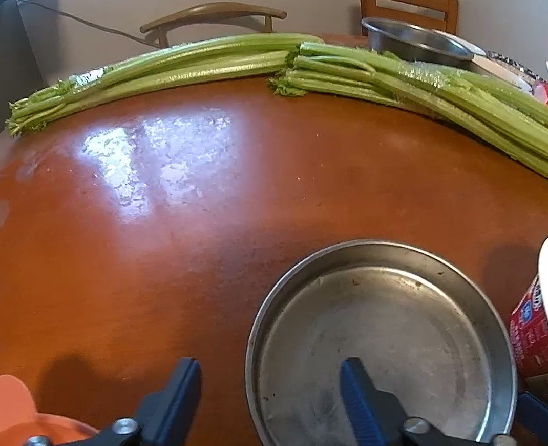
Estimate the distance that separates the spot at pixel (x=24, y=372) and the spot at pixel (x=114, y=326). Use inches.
Measured point to point, the spot at pixel (x=24, y=372) and the spot at pixel (x=114, y=326) are 2.9in apart.
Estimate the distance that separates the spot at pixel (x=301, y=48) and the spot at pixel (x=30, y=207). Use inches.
Measured point to point, the spot at pixel (x=301, y=48) and the spot at pixel (x=30, y=207) are 12.7in apart.
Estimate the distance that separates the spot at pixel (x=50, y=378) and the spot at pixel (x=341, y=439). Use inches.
Measured point to point, the spot at pixel (x=50, y=378) and the spot at pixel (x=341, y=439) are 6.4in apart.
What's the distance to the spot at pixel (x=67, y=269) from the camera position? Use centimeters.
Along the camera's viewing axis, the spot at pixel (x=67, y=269) is 17.8cm out.
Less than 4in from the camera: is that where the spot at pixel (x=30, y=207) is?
No.
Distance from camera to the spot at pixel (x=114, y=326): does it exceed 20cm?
No.
